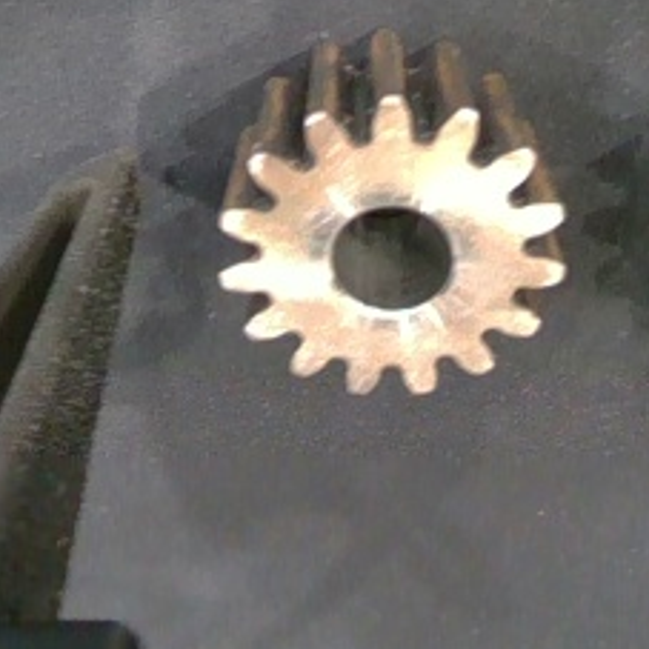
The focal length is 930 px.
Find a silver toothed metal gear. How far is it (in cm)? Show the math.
Location: (361, 144)
Edge pixels: (224, 212), (561, 212)
Apparent span = 561 - 224 = 337 px
Real span ≈ 3.9 cm
Distance = focal length · real span / apparent span = 930 · 3.9 / 337 = 10.8 cm
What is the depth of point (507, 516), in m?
0.17
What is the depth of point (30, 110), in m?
0.13
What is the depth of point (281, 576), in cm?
17.6
